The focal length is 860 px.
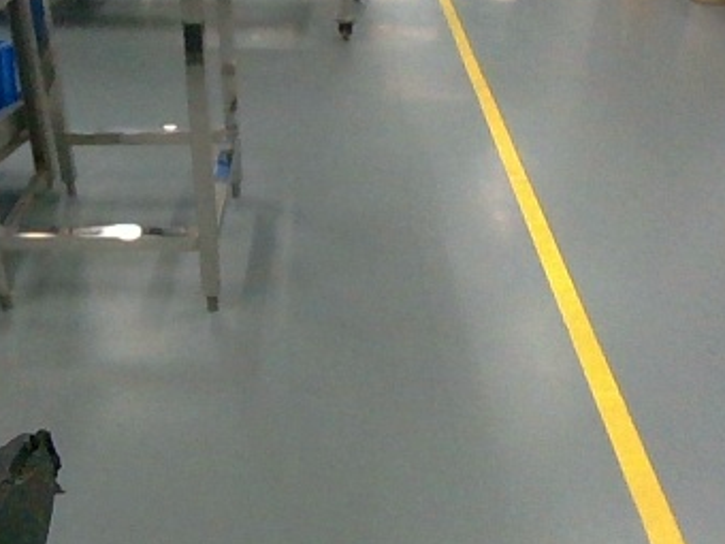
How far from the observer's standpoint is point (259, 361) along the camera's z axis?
1.734 m

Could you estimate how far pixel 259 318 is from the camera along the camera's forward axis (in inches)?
73.44

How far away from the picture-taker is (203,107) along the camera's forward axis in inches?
63.67

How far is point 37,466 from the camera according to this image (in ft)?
0.303

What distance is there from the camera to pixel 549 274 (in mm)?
2070
